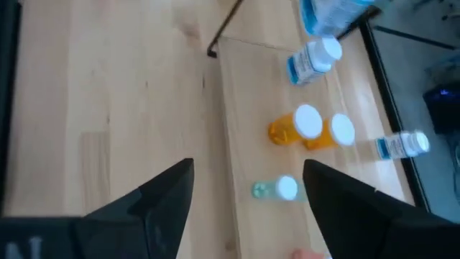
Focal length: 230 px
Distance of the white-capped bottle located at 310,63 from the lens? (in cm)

approx. 35.3 centimeters

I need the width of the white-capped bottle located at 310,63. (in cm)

approx. 5.2 centimeters

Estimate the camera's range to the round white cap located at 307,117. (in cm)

approx. 29.9 centimeters

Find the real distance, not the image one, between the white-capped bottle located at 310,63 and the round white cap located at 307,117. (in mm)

approx. 103 millimeters

